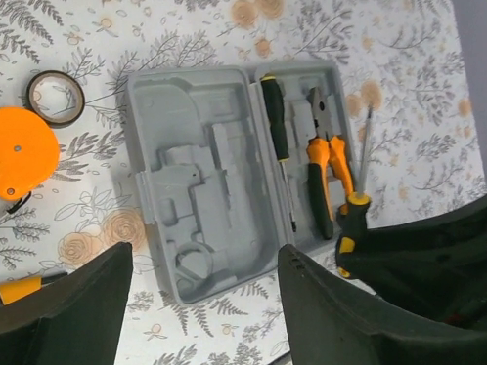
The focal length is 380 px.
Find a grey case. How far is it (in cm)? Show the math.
Position in the image: (213, 194)
Endpoints: (225, 67), (265, 274)
Size in the image = sqrt((265 - 225)^2 + (274 - 67)^2) = 211 px
Actual size: about 19.9 cm
Distance = focal length * actual size / size in the image = 380 * 19.9 / 211 = 35.8 cm
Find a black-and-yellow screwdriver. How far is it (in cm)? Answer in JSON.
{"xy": [274, 101], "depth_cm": 36.8}
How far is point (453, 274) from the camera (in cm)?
24.8
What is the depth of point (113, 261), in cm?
12.2
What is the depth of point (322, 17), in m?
0.443
